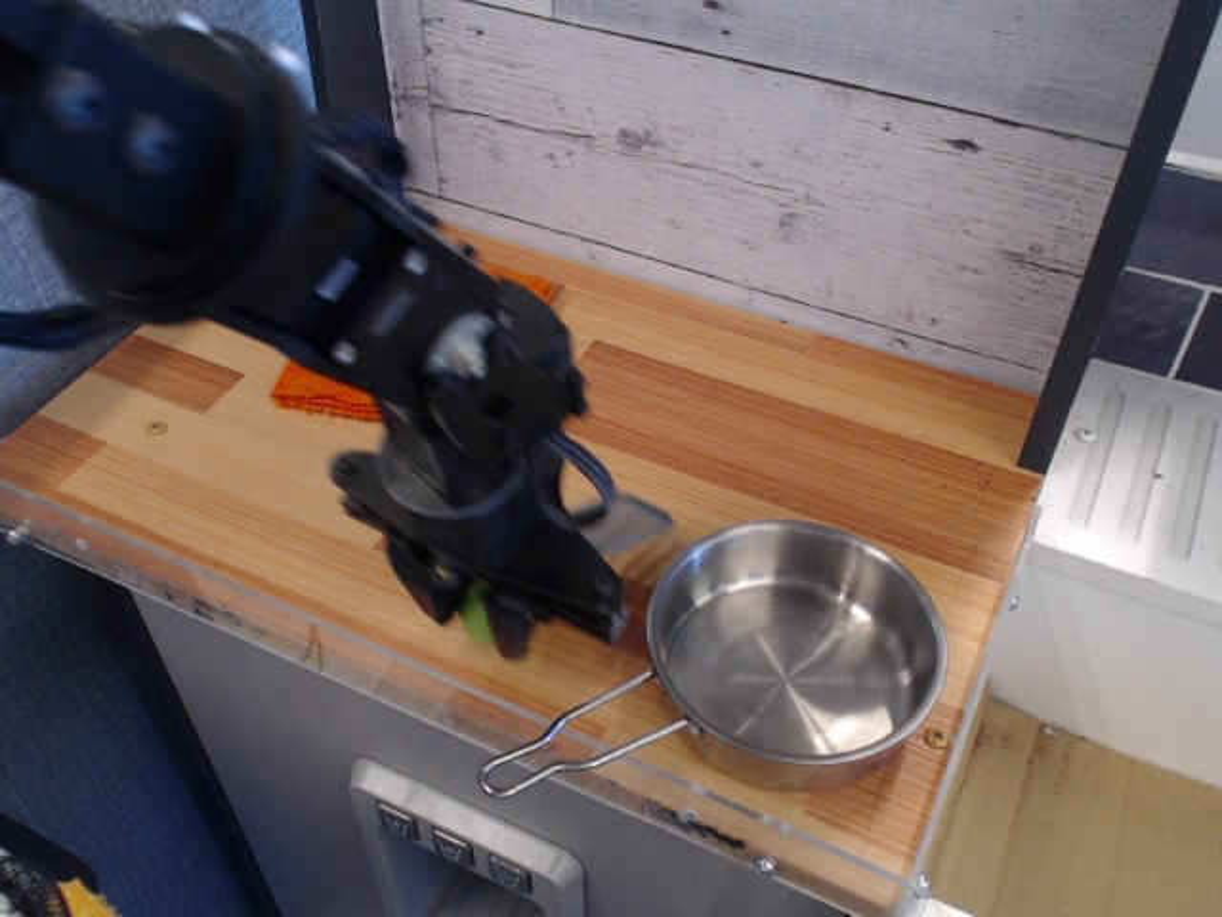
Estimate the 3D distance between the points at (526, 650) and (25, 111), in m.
0.263
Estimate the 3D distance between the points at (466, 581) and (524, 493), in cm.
8.1
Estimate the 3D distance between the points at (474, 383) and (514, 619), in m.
0.120
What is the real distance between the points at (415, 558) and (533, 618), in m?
0.043
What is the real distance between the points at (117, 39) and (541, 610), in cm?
23.7
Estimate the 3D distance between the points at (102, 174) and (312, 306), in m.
0.059
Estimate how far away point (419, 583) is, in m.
0.375
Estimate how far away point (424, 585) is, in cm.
37.4
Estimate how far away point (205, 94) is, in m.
0.167
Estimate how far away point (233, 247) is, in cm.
17.6
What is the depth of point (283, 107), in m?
0.177
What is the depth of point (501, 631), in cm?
37.3
